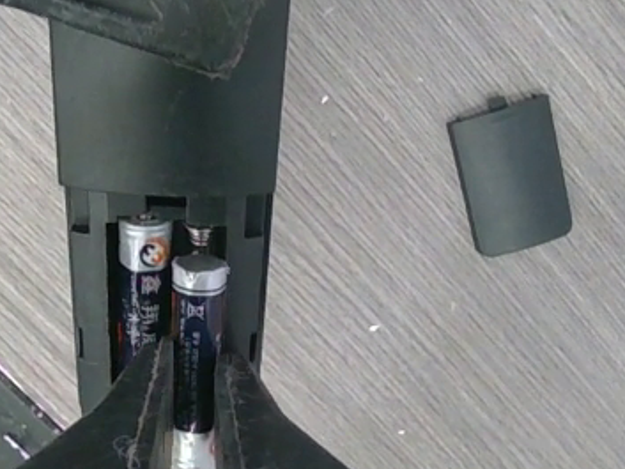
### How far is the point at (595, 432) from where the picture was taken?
34 centimetres

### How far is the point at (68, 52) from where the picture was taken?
12 centimetres

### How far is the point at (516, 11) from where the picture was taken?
30 centimetres

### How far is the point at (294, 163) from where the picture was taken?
30 centimetres

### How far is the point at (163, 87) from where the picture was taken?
12 centimetres

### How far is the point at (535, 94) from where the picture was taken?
31 centimetres

